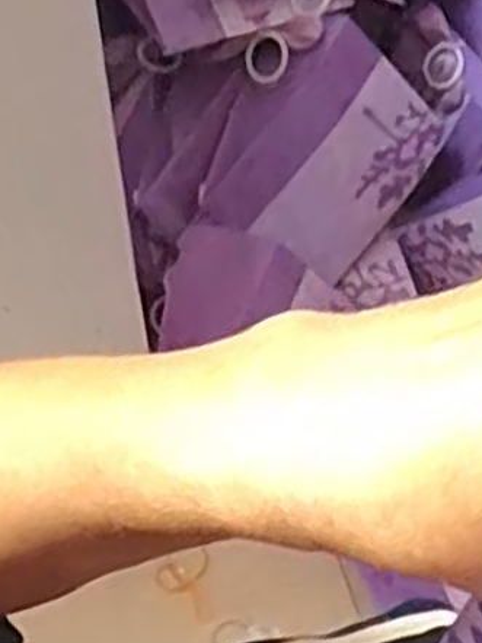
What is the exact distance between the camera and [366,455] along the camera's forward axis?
180mm

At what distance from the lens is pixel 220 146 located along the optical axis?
0.696 metres

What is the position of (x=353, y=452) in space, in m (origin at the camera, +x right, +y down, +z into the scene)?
(0.020, 0.024, 0.181)

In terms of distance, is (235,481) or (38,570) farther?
(38,570)

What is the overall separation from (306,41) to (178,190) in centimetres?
13.4

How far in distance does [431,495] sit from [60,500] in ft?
0.296

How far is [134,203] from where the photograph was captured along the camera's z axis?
28.04 inches

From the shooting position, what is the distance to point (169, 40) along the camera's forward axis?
0.684 metres

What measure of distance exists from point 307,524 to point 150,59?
630mm

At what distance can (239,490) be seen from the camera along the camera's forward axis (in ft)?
0.621

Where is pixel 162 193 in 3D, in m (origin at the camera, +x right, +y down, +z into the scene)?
(-0.055, -0.090, 0.712)

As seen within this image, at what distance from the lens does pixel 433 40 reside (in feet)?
2.409

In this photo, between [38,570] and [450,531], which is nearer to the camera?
[450,531]

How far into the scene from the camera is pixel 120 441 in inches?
8.15

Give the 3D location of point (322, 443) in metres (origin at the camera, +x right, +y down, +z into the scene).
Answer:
(0.015, 0.022, 0.184)

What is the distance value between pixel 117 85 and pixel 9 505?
0.604 metres

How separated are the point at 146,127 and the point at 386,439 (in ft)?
2.017

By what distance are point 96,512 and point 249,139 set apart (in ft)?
1.621

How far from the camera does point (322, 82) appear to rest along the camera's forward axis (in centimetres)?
65.9

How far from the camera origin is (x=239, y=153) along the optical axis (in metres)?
0.684
